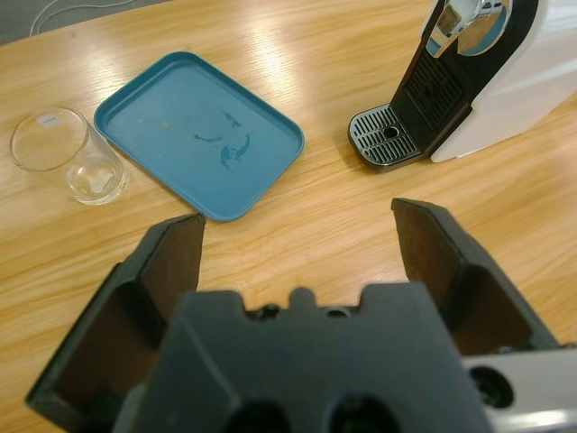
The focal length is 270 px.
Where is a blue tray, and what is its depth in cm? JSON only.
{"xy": [198, 131], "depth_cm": 35.0}
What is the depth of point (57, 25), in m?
1.341
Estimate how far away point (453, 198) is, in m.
0.350
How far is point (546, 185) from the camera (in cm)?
36.8
